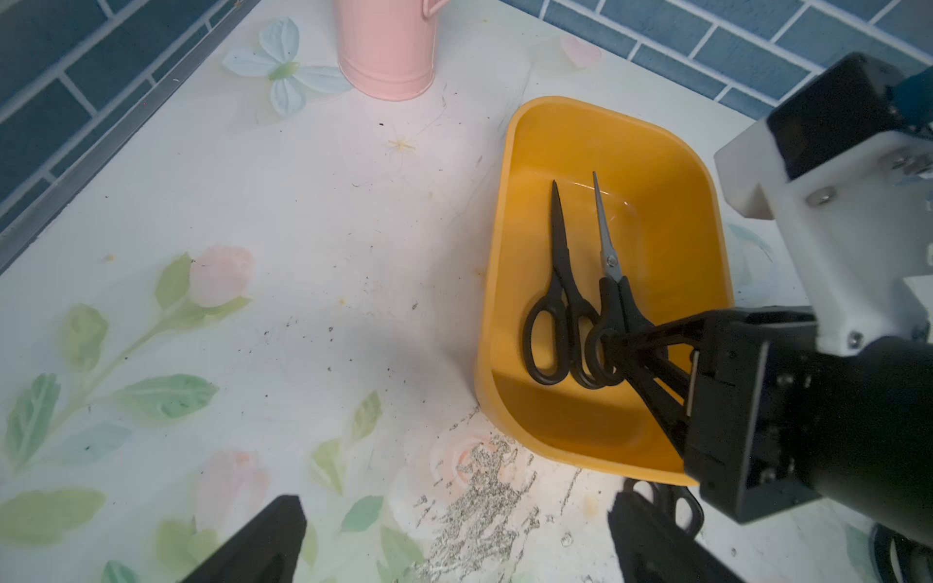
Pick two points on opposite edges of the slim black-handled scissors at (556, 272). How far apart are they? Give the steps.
True size ≈ 15.7 cm
Endpoints: (551, 188), (563, 379)
Apparent size = sqrt((563 - 551)^2 + (379 - 188)^2) = 191 px
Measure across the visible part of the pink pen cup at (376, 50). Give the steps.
True size ≈ 8.3 cm
Endpoints: (338, 50), (435, 50)
Apparent size = 435 - 338 = 97 px
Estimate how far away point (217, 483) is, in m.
0.19
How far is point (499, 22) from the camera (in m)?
0.37
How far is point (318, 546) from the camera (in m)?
0.19
